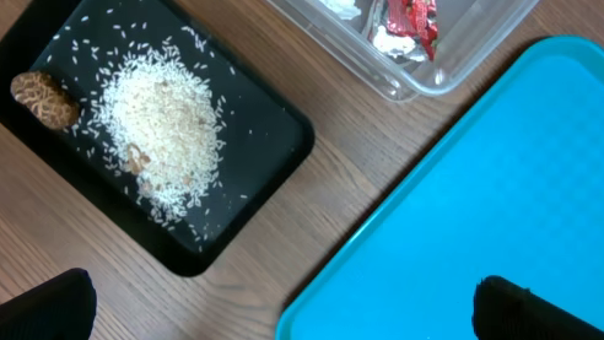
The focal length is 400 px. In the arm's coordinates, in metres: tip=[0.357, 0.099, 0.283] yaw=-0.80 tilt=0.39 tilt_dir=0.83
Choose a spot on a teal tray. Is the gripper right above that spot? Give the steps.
Teal tray: at (534, 203)
Spot straight below the gripper: (292, 168)
Gap right in the picture ≈ 0.230 m
Gap up in the picture ≈ -0.030 m
Picture right, in the arm's axes = (cos(yaw), sin(yaw)) = (cos(-0.80), sin(-0.80)) = (0.697, -0.717)
Picture up, in the arm's axes = (-sin(yaw), cos(yaw)) = (0.717, 0.697)
Move = gap right × picture right + gap up × picture up = 0.230 × (0.697, -0.717) + (-0.030) × (0.717, 0.697) = (0.139, -0.186) m
New position = tip + move = (0.357, 0.099) + (0.139, -0.186) = (0.496, -0.087) m
Distance to move = √(0.139² + (-0.186)²) = 0.232 m
Lined up (within 0.02 m)? 0.232 ≥ 0.02, so no
